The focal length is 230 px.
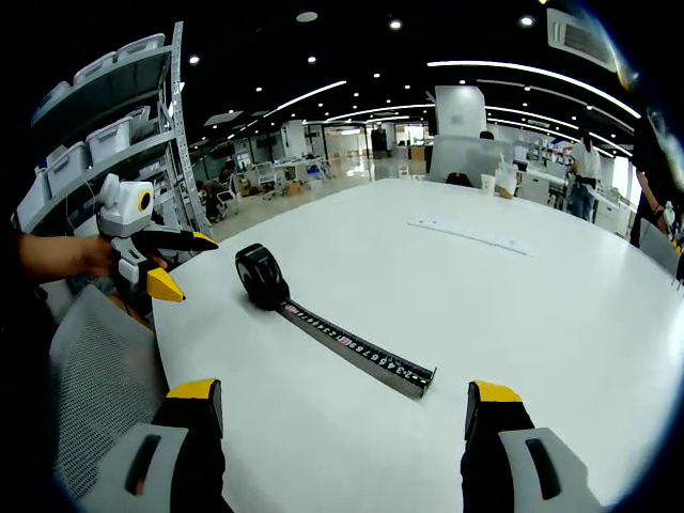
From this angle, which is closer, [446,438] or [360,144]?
[446,438]

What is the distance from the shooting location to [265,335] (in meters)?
0.27

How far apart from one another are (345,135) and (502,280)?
5531 mm

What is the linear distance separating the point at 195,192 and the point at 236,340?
900mm

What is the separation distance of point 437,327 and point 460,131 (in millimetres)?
5376

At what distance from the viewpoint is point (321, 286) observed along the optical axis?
1.144 ft

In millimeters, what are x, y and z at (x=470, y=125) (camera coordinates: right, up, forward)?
(2736, 3212, 3615)

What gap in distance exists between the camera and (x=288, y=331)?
0.897ft

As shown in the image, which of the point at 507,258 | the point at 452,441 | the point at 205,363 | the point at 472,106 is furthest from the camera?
the point at 472,106

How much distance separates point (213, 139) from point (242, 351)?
6071 millimetres

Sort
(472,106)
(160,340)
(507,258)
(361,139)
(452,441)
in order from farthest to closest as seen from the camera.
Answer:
(361,139), (472,106), (507,258), (160,340), (452,441)

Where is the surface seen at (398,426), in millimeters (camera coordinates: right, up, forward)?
(45, -132, 158)

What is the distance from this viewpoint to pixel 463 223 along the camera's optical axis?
51.3 cm

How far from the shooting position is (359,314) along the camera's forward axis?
28.7cm

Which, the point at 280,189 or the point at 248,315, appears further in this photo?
the point at 280,189

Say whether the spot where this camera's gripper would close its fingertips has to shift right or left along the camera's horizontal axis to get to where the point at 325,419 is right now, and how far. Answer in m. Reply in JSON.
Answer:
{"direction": "left", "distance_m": 0.022}

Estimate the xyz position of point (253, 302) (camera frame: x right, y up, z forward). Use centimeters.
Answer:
(-14.4, -4.8, 33.3)

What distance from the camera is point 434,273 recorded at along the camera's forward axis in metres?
0.35

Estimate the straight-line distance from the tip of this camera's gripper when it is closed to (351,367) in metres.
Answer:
0.10

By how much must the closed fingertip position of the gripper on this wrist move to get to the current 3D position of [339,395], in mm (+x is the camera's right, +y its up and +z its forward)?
(-10, -55, 67)

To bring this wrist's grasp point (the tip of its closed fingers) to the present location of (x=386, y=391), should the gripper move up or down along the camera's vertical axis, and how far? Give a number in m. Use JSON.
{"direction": "down", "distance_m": 0.051}

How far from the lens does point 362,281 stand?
1.147 ft

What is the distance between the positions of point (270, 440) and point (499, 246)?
0.51 meters

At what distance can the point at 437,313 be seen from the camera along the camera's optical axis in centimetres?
27.1

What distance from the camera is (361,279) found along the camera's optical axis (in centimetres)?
35.5

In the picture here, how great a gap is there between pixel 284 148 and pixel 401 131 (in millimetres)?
2928

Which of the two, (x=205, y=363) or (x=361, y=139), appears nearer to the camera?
(x=205, y=363)
